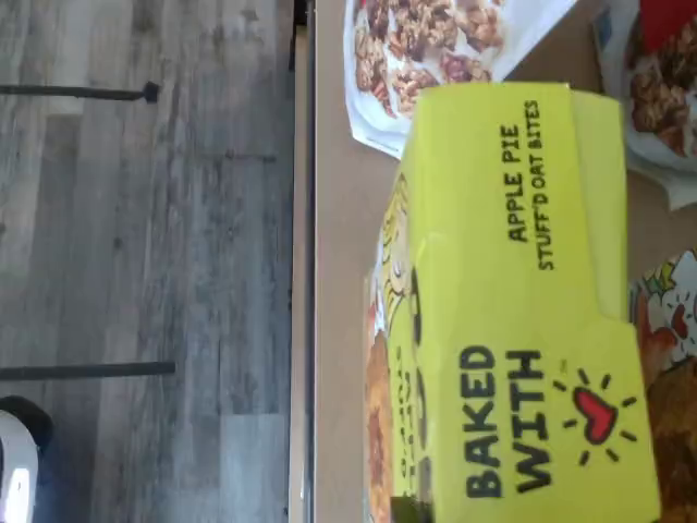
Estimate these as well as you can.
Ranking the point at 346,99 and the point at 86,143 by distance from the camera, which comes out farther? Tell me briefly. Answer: Farther: the point at 86,143
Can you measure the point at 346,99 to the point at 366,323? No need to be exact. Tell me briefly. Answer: About 0.11 m.
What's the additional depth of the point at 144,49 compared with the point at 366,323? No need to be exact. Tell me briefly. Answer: About 0.86 m.
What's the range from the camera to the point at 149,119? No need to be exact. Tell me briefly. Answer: Depth: 1.09 m.
